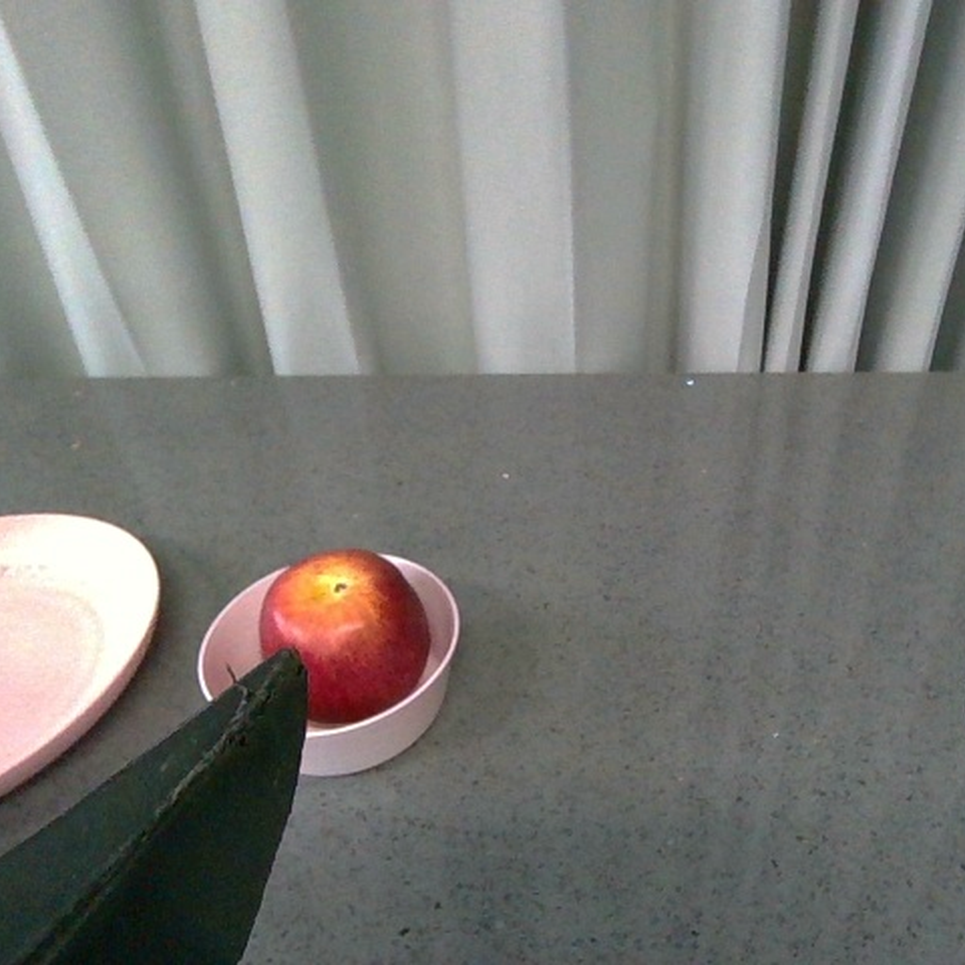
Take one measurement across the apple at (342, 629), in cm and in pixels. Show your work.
Real size ≈ 7.9 cm
Opposite edges: (296, 564), (395, 703)
Size in pixels = √((395 − 296)² + (703 − 564)²) = 171 px
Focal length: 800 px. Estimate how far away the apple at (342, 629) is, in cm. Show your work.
Depth = focal length × real size / size in pixels = 800 × 7.9 / 171 = 37.0 cm
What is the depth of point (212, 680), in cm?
36.4
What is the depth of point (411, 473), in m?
0.583
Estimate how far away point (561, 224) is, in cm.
64.4
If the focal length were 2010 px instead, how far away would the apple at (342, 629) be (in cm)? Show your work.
Depth = focal length × real size / size in pixels = 2010 × 7.9 / 171 = 92.9 cm
